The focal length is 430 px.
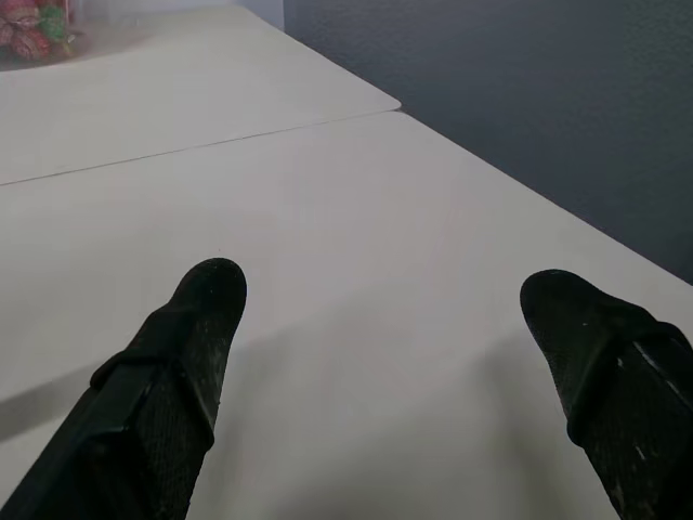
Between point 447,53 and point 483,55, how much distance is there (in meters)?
0.041

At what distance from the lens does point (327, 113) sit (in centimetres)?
33.1

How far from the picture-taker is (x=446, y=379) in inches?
5.30

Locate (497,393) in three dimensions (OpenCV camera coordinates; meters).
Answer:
(0.047, 0.041, 0.129)

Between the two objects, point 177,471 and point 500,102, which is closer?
point 177,471

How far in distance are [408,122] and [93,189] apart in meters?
0.217

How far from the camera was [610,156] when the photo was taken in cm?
36.0

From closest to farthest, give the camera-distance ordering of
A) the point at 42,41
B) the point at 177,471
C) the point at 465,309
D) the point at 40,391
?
the point at 177,471
the point at 40,391
the point at 465,309
the point at 42,41

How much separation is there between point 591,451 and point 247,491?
7.9 centimetres

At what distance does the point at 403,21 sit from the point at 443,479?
47.0 cm

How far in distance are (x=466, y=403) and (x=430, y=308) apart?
0.136ft

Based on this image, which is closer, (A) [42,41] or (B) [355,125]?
(B) [355,125]

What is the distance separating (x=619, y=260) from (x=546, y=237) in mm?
32

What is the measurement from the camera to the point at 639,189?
1.160 ft

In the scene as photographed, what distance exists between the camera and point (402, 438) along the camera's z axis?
119 mm

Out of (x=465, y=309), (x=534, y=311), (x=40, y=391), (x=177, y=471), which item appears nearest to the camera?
(x=177, y=471)

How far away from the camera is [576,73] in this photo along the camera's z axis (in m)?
0.354

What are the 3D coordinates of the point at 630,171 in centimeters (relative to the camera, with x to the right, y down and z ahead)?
(24.0, -7.3, 35.2)

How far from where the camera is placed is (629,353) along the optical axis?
0.219 feet

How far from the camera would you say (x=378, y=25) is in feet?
1.617

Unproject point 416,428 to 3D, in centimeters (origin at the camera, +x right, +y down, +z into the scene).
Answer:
(2.1, 4.8, 12.2)

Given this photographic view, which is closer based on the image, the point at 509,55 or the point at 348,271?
the point at 348,271

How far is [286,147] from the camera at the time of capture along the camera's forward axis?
28.0cm
